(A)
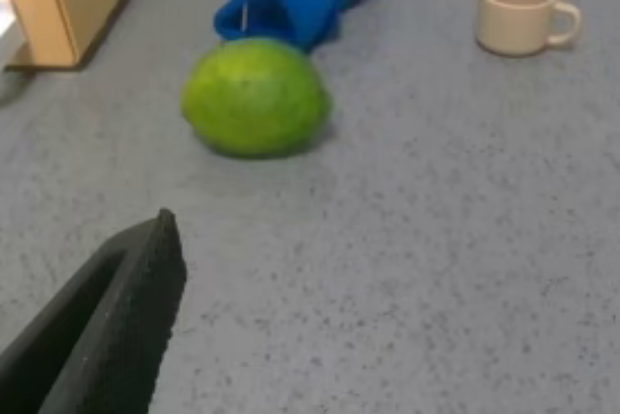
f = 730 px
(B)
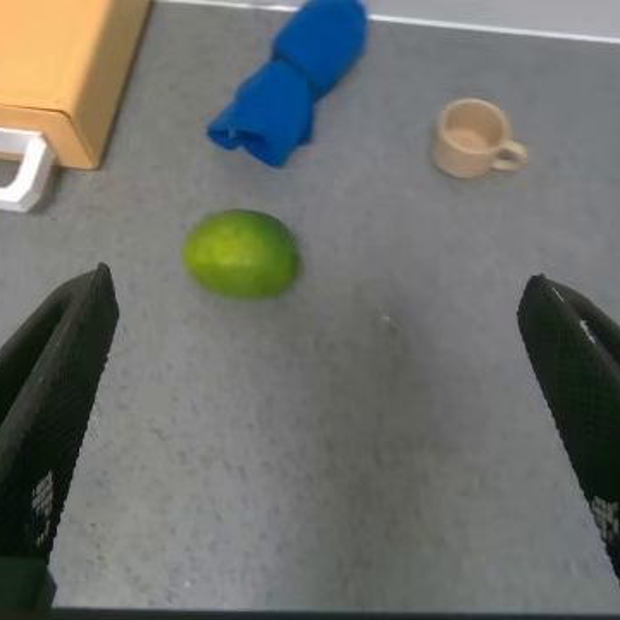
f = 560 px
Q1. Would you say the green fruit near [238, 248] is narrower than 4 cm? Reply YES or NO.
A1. NO.

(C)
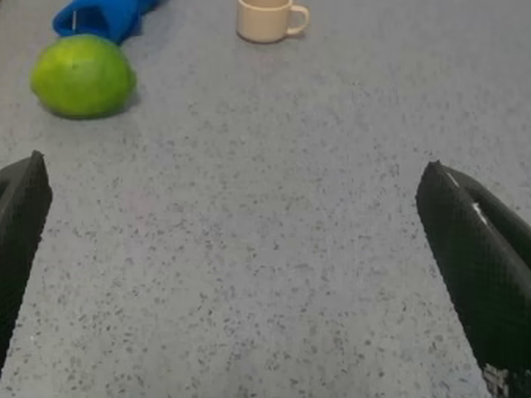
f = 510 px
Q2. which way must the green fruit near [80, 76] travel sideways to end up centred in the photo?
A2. Right.

